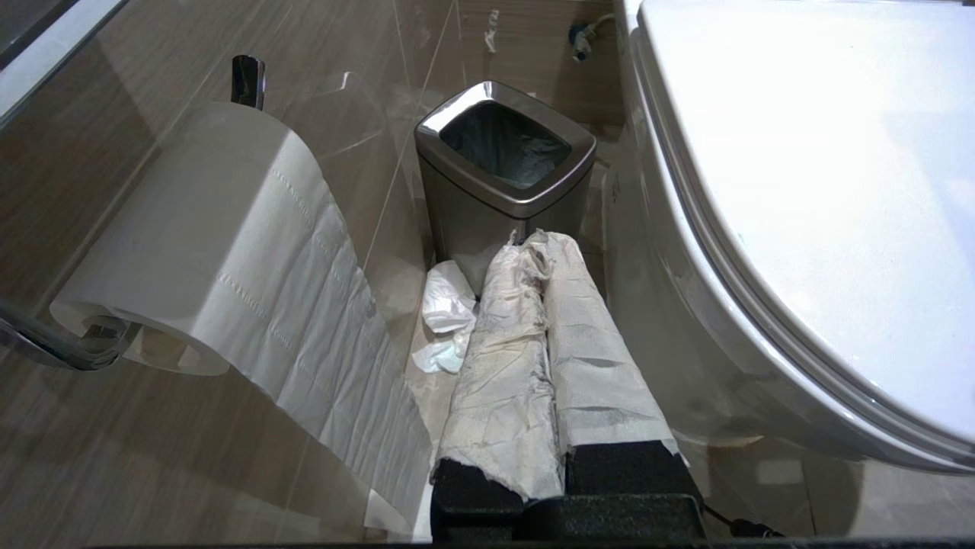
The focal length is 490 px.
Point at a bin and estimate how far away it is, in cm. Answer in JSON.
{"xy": [506, 153], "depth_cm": 78.0}
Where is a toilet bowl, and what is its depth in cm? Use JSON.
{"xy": [790, 189], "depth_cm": 40.0}
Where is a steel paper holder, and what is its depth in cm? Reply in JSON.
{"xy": [28, 336], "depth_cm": 12.7}
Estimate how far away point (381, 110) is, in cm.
58.0
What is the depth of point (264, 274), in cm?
19.7
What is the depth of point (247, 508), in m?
0.372
